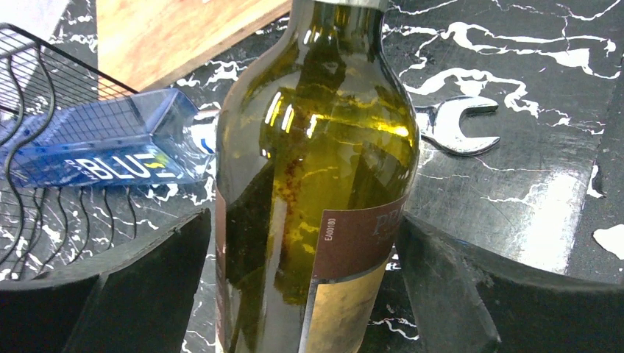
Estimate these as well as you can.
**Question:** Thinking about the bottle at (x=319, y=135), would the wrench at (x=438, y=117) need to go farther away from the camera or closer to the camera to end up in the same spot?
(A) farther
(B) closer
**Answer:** (B)

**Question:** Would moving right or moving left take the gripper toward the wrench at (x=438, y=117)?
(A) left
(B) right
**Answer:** (B)

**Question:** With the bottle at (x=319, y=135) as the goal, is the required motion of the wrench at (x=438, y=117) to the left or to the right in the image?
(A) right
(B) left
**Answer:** (B)

